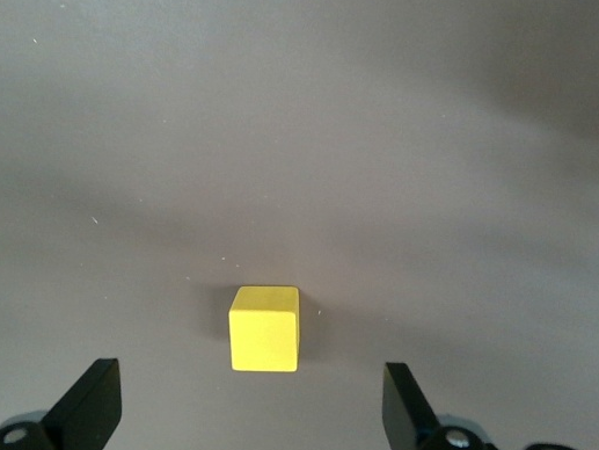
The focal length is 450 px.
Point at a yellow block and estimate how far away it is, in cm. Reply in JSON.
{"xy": [263, 314], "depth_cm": 32.5}
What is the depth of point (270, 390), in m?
0.390
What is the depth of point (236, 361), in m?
0.333
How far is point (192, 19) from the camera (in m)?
0.329
